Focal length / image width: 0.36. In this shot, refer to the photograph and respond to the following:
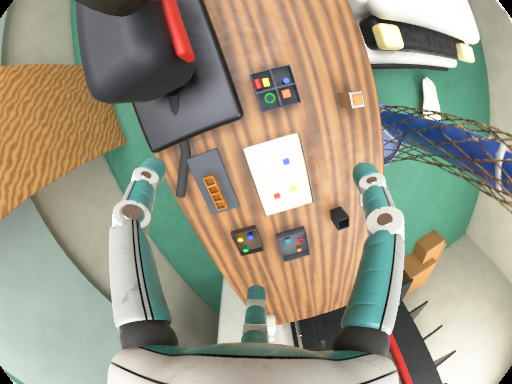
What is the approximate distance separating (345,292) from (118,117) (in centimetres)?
222.2

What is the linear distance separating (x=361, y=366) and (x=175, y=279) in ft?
7.932

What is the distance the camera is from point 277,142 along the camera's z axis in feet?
1.833

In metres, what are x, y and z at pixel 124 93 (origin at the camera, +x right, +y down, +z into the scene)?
(-0.234, -0.175, 0.241)

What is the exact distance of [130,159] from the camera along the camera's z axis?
1.407 m

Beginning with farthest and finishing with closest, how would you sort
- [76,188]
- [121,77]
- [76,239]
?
[76,188]
[76,239]
[121,77]

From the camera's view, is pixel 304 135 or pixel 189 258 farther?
pixel 189 258

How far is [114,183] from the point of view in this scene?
4.778ft

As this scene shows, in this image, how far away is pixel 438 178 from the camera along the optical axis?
1.626m

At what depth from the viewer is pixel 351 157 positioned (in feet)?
1.965

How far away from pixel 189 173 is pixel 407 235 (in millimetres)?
2873

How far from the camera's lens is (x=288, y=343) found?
4.202 ft

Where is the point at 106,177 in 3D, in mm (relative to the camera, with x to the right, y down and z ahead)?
(-1409, -137, 1359)

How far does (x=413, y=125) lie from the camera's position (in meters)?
0.766

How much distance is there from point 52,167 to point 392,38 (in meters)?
2.006

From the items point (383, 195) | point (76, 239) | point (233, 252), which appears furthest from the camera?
point (76, 239)

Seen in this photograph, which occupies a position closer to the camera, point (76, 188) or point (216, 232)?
point (216, 232)

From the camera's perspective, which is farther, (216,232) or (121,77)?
(216,232)

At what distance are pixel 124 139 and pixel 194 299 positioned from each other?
7.020ft

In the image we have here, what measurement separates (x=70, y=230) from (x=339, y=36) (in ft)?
6.031

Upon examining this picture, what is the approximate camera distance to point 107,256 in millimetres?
1135

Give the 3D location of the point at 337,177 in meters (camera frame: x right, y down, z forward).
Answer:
(0.296, -0.053, 0.632)

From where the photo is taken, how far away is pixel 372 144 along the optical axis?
57.8 centimetres
